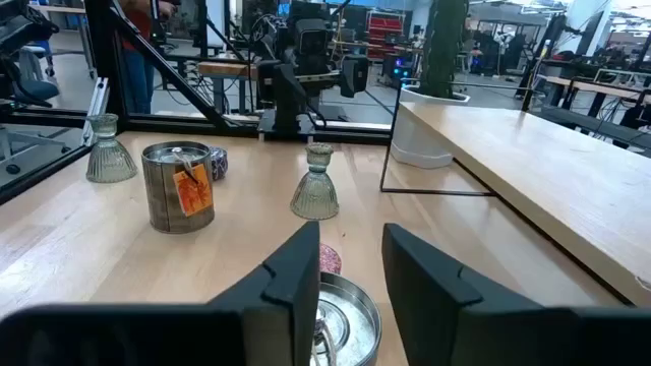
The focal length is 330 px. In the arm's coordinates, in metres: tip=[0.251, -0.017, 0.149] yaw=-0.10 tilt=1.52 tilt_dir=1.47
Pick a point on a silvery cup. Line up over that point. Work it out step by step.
Silvery cup: at (341, 320)
Going straight down, the gripper lands: below the picture
Offset right in the picture ≈ 0.005 m
Offset up in the picture ≈ 0.048 m
Picture right, in the arm's axes = (cos(yaw), sin(yaw)) = (cos(-0.10), sin(-0.10)) = (0.995, -0.100)
Picture up, in the arm's axes = (-sin(yaw), cos(yaw)) = (0.100, 0.995)
Move = offset right × picture right + offset up × picture up = 0.005 × (0.995, -0.100) + 0.048 × (0.100, 0.995) = (0.010, 0.047) m
New position = tip + move = (0.251, -0.017) + (0.010, 0.047) = (0.261, 0.030) m
Length of the move = √(0.010² + 0.047²) = 0.048 m
Lined up to begin with (within 0.02 m)? 0.048 ≥ 0.02, so no
